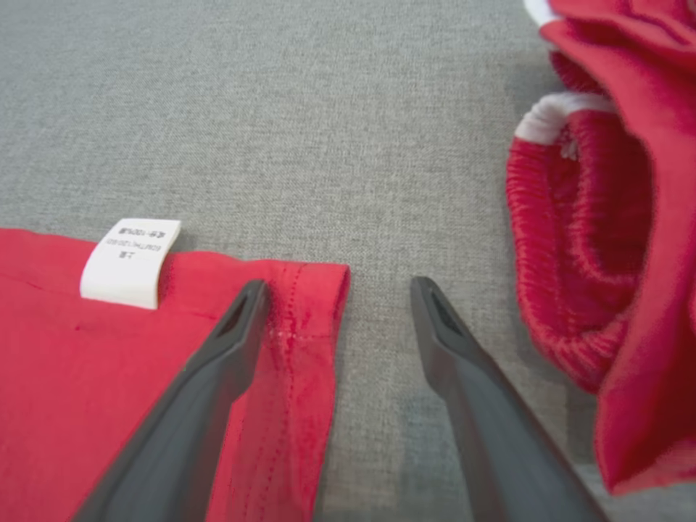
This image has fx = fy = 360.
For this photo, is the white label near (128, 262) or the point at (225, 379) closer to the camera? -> the point at (225, 379)
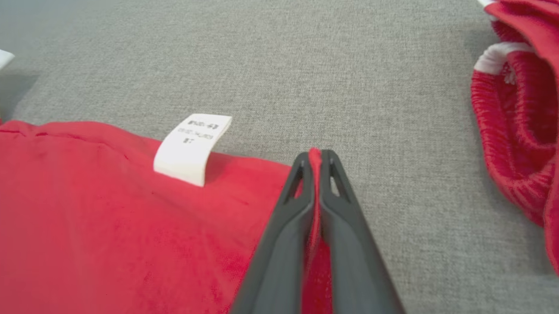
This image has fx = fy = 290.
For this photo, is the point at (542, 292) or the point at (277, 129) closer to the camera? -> the point at (542, 292)
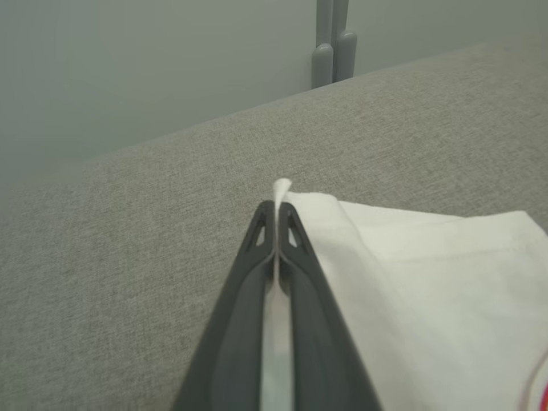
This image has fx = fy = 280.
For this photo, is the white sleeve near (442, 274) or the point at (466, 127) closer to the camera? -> the white sleeve near (442, 274)
